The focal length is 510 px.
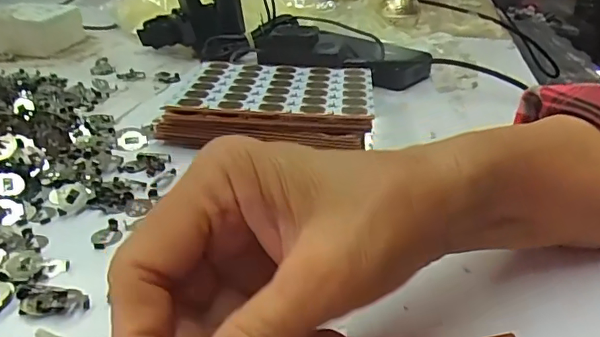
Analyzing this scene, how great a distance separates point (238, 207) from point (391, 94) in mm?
354

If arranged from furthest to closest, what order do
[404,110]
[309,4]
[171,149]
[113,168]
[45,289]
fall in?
1. [309,4]
2. [404,110]
3. [171,149]
4. [113,168]
5. [45,289]

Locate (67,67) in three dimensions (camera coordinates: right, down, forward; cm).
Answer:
(-24.8, -10.7, 54.1)

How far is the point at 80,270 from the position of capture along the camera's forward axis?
25.8cm

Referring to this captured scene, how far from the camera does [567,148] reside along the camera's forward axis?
234 millimetres

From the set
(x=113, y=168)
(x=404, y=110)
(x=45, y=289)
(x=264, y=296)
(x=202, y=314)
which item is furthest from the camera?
(x=404, y=110)

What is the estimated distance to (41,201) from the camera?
0.31 metres

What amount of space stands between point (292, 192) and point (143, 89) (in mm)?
375

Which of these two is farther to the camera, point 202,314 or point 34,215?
point 34,215

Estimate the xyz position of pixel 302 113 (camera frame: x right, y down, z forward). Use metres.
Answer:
(0.002, -0.039, 0.363)

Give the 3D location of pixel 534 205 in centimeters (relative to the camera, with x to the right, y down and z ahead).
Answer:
(10.6, 1.7, 22.9)

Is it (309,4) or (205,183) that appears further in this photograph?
(309,4)

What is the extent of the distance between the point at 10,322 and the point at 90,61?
0.40m

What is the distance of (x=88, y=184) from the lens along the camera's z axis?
1.059 ft

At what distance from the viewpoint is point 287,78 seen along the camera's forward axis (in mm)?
426

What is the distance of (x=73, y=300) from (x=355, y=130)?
20.8 cm

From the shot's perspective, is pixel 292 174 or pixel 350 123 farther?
pixel 350 123

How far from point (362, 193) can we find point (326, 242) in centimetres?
2.1

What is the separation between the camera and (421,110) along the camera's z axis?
470mm

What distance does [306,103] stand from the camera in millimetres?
379

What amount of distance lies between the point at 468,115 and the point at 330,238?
1.127ft

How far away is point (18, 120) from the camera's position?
1.151ft

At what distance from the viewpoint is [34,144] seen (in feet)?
1.14
